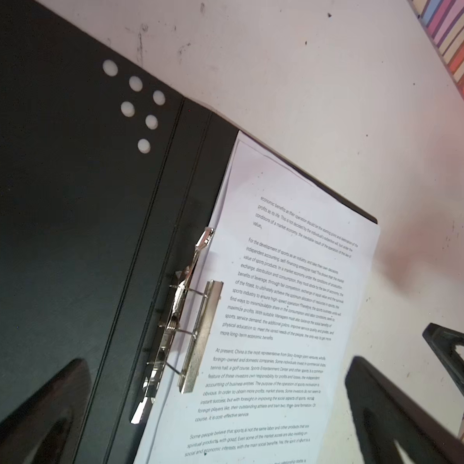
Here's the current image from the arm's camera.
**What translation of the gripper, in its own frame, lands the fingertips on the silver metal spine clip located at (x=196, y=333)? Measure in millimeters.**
left 9 millimeters; down 43 millimeters; forward 59 millimeters

